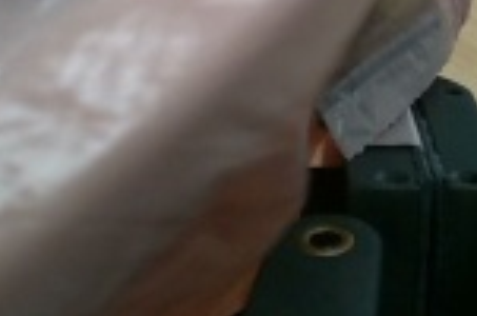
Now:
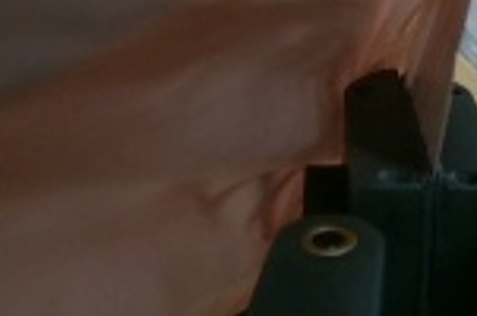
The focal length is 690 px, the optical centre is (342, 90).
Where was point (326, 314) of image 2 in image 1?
on the gripper
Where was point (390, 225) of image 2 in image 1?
on the gripper
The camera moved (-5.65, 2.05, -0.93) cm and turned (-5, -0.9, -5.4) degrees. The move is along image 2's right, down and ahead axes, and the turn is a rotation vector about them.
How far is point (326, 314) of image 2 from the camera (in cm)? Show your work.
In image 1: it moves with the camera, so can't triangulate
Estimated depth ≈ 5.9 cm
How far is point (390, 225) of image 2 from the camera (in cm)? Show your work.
In image 1: it moves with the camera, so can't triangulate
Estimated depth ≈ 7.8 cm
